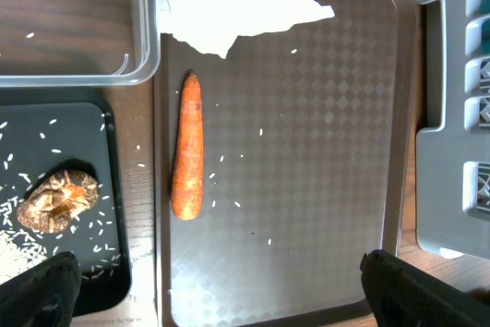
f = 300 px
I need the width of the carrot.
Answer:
2.5 cm.
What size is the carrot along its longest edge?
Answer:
13.4 cm.
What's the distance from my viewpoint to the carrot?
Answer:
27.6 cm.
